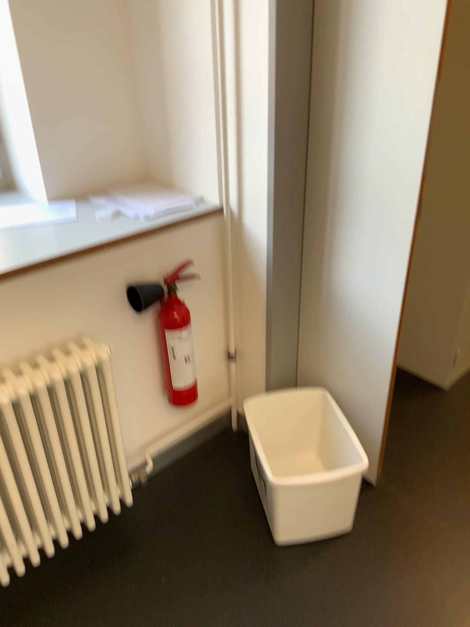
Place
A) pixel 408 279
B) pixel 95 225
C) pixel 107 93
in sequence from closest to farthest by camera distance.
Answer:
pixel 95 225
pixel 107 93
pixel 408 279

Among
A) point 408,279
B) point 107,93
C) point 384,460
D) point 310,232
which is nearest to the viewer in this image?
point 310,232

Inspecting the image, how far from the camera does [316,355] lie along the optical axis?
1.92 metres

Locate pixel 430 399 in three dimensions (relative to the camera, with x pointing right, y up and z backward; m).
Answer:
(0.88, -0.41, -2.33)

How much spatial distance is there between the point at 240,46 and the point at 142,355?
101 cm

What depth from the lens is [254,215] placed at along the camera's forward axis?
66.2 inches

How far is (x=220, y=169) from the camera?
1.73 metres

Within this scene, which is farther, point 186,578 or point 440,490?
point 440,490

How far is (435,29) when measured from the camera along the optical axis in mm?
1228

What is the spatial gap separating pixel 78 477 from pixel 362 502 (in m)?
0.99

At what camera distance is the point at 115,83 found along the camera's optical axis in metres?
1.86

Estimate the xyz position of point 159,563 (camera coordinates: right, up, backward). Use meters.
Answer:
(-0.24, -0.81, -1.65)

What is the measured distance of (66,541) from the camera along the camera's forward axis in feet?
5.45

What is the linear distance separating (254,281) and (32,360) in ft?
2.54

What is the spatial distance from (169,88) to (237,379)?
1.12 metres

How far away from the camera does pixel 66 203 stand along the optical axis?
72.0 inches

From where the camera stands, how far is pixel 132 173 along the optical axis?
2.02 m

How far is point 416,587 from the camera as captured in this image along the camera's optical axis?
156 cm

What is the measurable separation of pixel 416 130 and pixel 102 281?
0.97 metres

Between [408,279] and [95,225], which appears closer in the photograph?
[95,225]

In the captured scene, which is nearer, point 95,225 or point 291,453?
point 95,225

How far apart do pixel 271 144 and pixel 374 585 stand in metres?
1.35

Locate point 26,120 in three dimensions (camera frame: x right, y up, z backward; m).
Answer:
(-0.69, 0.62, -1.74)
